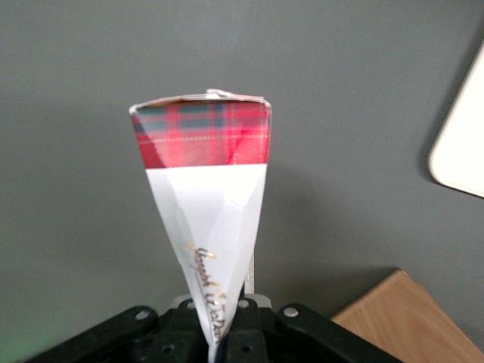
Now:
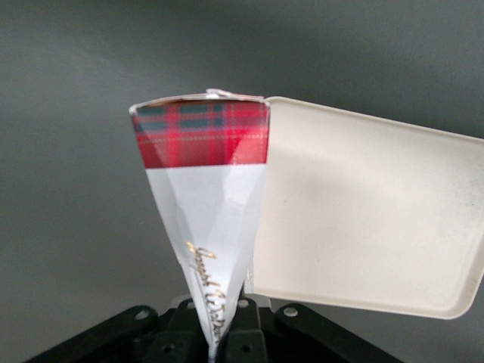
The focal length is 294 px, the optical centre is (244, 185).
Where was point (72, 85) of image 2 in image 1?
out of view
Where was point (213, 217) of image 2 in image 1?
moved
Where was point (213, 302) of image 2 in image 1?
moved
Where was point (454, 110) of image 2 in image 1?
out of view
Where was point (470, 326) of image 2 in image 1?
out of view
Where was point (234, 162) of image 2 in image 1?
moved
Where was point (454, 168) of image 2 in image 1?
out of view
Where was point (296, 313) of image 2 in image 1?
on the gripper
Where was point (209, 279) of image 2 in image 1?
moved
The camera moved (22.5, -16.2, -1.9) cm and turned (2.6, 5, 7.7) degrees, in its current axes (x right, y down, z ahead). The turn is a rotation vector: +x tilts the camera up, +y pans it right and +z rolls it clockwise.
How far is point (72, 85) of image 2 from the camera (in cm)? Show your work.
In image 1: out of view, so can't triangulate
Depth by eye ≈ 34.7 cm
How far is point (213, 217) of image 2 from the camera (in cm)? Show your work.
In image 1: it moved, so can't triangulate
Depth by eye ≈ 9.0 cm
